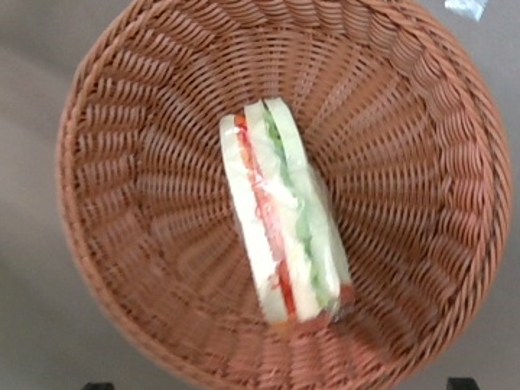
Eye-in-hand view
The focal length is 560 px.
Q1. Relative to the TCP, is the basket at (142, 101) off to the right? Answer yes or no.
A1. No.

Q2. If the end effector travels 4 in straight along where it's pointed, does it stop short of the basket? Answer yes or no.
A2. Yes.

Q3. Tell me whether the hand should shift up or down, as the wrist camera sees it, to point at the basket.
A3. Up.

